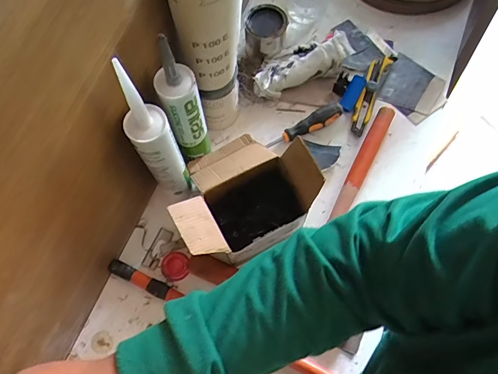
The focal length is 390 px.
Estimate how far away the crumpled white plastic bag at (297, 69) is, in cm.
66.7
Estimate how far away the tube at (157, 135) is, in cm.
48.2
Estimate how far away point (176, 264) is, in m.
0.582
